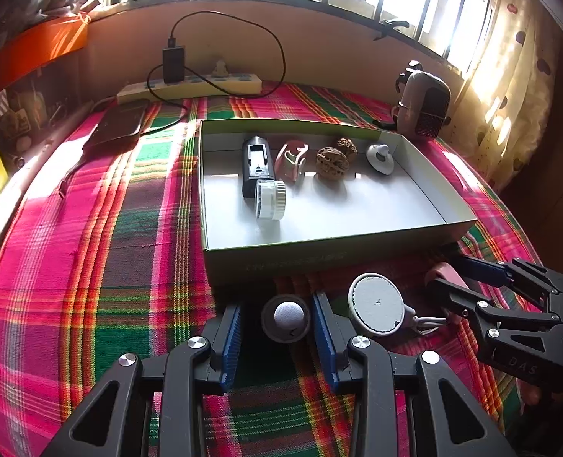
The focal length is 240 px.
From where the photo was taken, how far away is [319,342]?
0.303ft

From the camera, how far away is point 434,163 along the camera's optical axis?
323 millimetres

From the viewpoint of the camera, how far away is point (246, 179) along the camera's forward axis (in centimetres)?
16.9

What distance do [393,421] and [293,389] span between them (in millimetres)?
72

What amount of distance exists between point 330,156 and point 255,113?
161 millimetres

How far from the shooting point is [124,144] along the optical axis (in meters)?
0.213

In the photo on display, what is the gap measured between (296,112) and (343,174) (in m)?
0.178

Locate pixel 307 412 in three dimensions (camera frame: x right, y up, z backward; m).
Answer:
(0.014, -0.092, -0.092)

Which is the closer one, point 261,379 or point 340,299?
point 261,379

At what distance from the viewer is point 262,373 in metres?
0.104

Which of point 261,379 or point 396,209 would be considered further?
point 396,209

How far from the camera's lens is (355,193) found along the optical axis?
0.696 feet

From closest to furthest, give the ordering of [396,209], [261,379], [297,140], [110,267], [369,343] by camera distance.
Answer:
[369,343] < [261,379] < [110,267] < [396,209] < [297,140]

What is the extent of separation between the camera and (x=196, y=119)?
10.71 inches

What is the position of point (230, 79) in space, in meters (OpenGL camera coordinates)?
(-0.087, 0.264, -0.349)

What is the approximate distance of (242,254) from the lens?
0.111 m

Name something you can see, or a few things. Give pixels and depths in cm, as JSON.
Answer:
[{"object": "shallow open box", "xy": [315, 259], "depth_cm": 13.2}, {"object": "pink clip", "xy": [292, 160], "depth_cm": 21.0}, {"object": "power strip", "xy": [201, 87], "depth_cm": 32.8}, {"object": "white dome", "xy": [381, 157], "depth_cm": 23.6}, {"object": "white jar", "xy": [270, 199], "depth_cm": 15.1}, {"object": "round white charger puck", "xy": [377, 303], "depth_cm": 10.5}]
